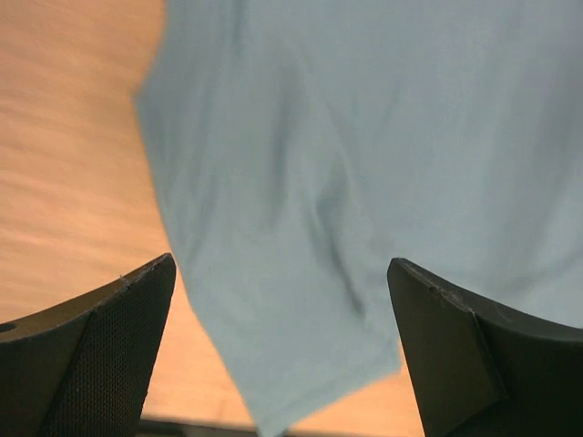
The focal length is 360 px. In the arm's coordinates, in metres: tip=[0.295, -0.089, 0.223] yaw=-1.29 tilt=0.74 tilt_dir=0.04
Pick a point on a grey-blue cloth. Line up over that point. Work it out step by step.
Grey-blue cloth: pixel (331, 138)
Where the gripper would land: (238, 204)
Error right in the image ~ 0.094 m
Error up in the image ~ 0.066 m
Image right, in the arm's axes = (cos(yaw), sin(yaw)) = (cos(-1.29), sin(-1.29)) = (0.277, -0.961)
Image up, in the arm's axes = (-sin(yaw), cos(yaw)) = (0.961, 0.277)
Move = error right * image right + error up * image up = 0.094 * (0.277, -0.961) + 0.066 * (0.961, 0.277) = (0.089, -0.072) m
Goal = tip + move = (0.295, -0.089) + (0.089, -0.072) = (0.384, -0.161) m
Distance to move = sqrt(0.089**2 + (-0.072)**2) = 0.114 m
Lined up before moving (within 0.02 m)? 0.114 >= 0.02, so no
